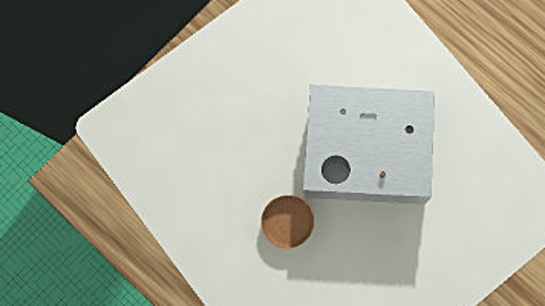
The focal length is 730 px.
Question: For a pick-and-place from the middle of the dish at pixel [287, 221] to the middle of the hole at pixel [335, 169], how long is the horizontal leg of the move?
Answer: 7 cm

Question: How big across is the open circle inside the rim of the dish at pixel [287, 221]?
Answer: 6 cm

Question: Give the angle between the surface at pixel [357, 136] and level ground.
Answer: 0°

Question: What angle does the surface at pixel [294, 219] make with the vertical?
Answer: 90°

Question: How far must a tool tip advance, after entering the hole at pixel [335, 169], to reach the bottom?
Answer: 5 cm

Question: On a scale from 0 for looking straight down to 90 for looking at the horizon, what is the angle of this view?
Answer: 12°

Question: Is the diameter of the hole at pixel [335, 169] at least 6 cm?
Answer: no

